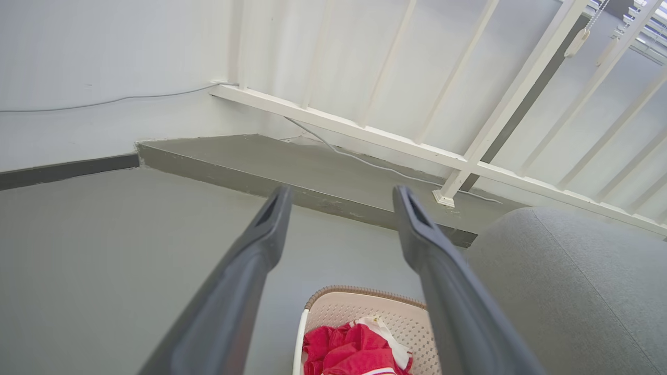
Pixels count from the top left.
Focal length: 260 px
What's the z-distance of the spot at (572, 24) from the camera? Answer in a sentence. I'd say 610 millimetres.
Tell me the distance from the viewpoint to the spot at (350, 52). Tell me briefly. Roughly 885 millimetres.
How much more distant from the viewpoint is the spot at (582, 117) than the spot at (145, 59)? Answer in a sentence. The spot at (582, 117) sits 246 millimetres further back.
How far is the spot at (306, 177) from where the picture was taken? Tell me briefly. Close to 809 millimetres.
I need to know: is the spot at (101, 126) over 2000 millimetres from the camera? No.
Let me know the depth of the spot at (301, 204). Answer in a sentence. Its depth is about 793 millimetres.
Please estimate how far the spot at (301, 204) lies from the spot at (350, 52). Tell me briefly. Close to 559 millimetres.
